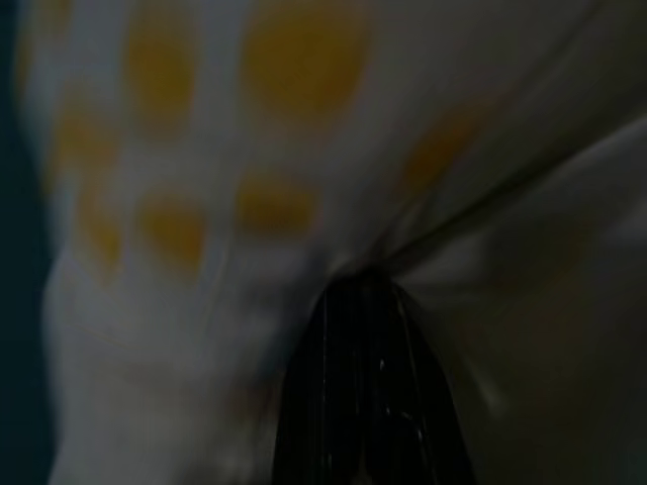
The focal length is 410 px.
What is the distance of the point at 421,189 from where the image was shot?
0.08 meters

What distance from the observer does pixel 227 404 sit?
0.09 metres

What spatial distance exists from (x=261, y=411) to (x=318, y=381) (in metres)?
0.02

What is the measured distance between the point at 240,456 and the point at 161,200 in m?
0.06

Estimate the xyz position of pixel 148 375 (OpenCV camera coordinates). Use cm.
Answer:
(-4.0, 3.0, 9.2)

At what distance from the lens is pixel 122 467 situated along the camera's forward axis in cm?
9.4

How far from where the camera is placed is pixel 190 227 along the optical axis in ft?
0.25

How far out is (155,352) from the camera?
0.295ft

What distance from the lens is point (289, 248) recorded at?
0.08 meters

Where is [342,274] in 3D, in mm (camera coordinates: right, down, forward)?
(3, 6, 81)

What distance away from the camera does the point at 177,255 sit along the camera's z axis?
0.08 meters

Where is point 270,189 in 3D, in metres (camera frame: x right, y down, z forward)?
(-0.010, -0.010, 0.073)

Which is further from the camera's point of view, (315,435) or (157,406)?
(157,406)

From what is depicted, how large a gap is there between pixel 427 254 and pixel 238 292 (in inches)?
1.53

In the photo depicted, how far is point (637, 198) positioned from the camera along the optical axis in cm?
7.6

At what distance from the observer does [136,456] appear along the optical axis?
0.09 m

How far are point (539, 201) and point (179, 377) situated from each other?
8.4 centimetres

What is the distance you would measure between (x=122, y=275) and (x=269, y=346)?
34 millimetres
